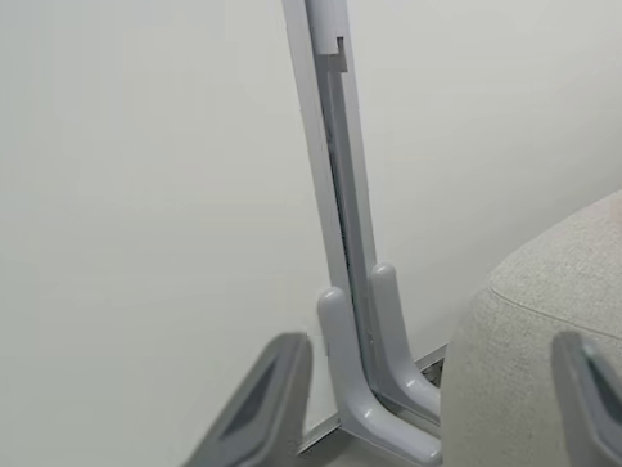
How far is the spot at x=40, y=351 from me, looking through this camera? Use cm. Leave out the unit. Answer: 55.2
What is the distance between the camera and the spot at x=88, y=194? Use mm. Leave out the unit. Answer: 554
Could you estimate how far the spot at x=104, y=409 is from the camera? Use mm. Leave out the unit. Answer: 591
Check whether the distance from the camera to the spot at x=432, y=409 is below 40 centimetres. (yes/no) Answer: no
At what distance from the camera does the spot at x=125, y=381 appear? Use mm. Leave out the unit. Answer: 598
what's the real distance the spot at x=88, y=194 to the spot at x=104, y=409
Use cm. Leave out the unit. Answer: 19.0
